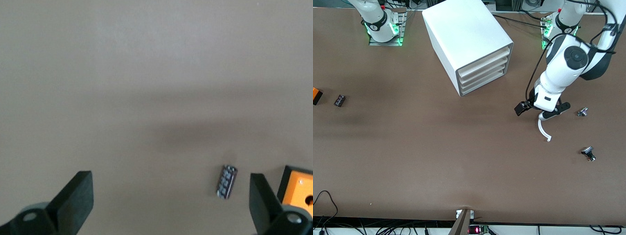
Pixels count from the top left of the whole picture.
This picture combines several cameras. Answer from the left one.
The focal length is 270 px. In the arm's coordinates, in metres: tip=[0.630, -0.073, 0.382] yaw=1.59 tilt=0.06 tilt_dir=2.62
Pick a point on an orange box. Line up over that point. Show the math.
Orange box: at (306, 193)
Where the gripper would land: (178, 99)
Gap right in the picture ≈ 0.244 m
Gap up in the picture ≈ -0.181 m
Picture right, in the arm's axes = (cos(yaw), sin(yaw)) = (cos(1.59), sin(1.59)) = (-0.019, 1.000)
Picture up, in the arm's axes = (-sin(yaw), cos(yaw)) = (-1.000, -0.019)
Move = gap right * picture right + gap up * picture up = 0.244 * (-0.019, 1.000) + (-0.181) * (-1.000, -0.019) = (0.176, 0.247) m
Target = tip + move = (0.630, -0.073) + (0.176, 0.247) = (0.806, 0.174) m
Length of the move = sqrt(0.176^2 + 0.247^2) = 0.303 m
Already lined up (within 0.02 m)? 0.303 >= 0.02, so no
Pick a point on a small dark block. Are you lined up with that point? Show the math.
Small dark block: at (227, 182)
Where the gripper would land: (178, 99)
Gap right in the picture ≈ 0.097 m
Gap up in the picture ≈ -0.167 m
Picture right, in the arm's axes = (cos(yaw), sin(yaw)) = (cos(1.59), sin(1.59)) = (-0.019, 1.000)
Picture up, in the arm's axes = (-sin(yaw), cos(yaw)) = (-1.000, -0.019)
Move = gap right * picture right + gap up * picture up = 0.097 * (-0.019, 1.000) + (-0.167) * (-1.000, -0.019) = (0.165, 0.100) m
Target = tip + move = (0.630, -0.073) + (0.165, 0.100) = (0.795, 0.027) m
Length of the move = sqrt(0.165^2 + 0.100^2) = 0.193 m
Lined up (within 0.02 m)? 0.193 >= 0.02, so no
